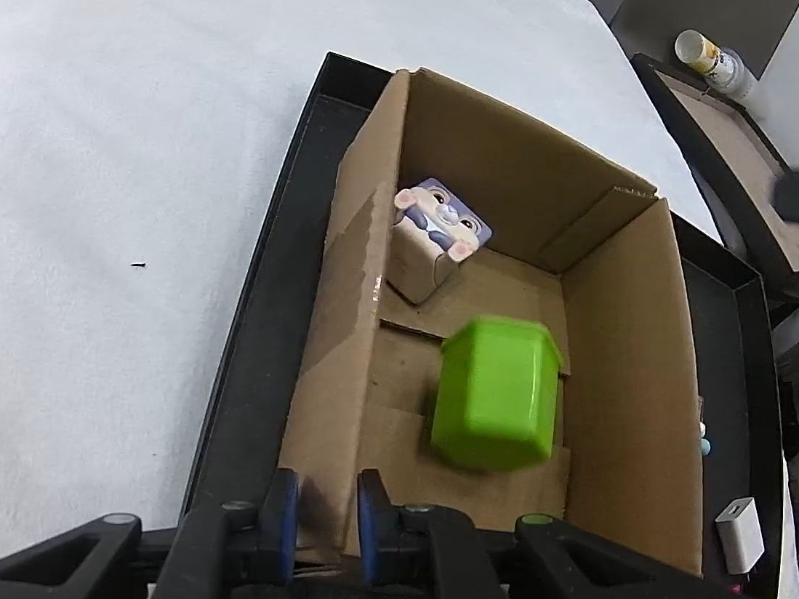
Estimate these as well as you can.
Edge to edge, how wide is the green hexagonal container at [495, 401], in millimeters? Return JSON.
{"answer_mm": 53}
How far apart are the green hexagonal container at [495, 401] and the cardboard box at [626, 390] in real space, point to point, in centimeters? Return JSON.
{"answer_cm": 8.6}
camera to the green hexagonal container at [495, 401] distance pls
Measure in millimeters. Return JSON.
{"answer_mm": 201}
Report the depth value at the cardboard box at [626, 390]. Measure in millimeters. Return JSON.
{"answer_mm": 234}
